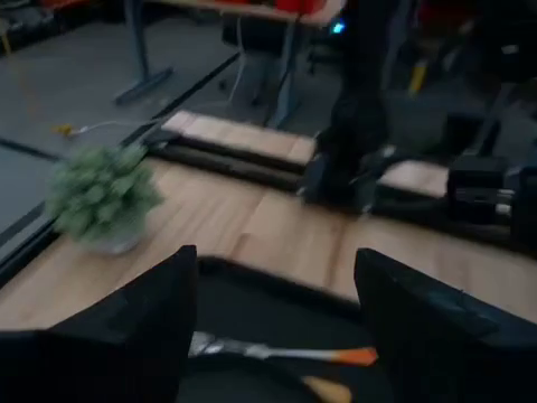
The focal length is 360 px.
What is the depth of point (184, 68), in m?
3.284
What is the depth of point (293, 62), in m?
2.351
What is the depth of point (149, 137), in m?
0.715
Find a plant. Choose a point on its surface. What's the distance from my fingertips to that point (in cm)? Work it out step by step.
Where the fingertips would meet: pixel (286, 268), depth ≈ 11.0 cm
Plant: pixel (102, 199), depth ≈ 43.2 cm
Forward = object depth - fingertip depth = 43.2 - 11.0 = 32.2 cm
Right of the fingertips ≈ -19.0 cm
Down from the fingertips ≈ -2.5 cm
Distance = sqrt(forward^2 + right^2 + down^2) = sqrt(32.2^2 + (-19.0)^2 + (-2.5)^2) = 37.5 cm
